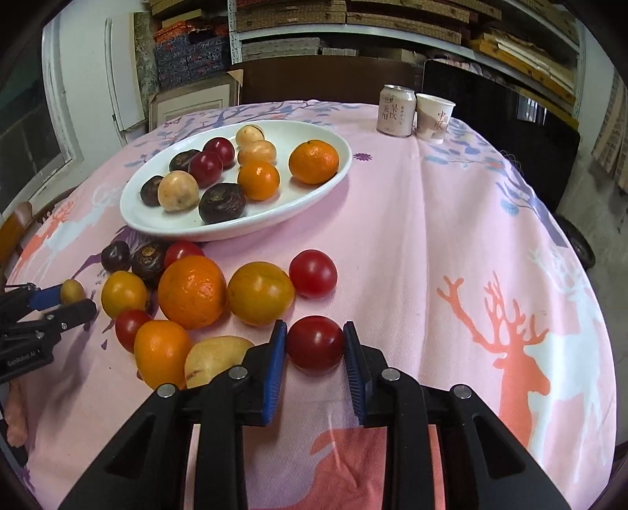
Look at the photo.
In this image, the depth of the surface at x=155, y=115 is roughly 99.4 centimetres.
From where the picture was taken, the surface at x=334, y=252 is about 18.1 centimetres away.
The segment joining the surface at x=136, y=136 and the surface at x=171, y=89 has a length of 35.9 centimetres.
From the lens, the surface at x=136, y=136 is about 101.3 centimetres away.
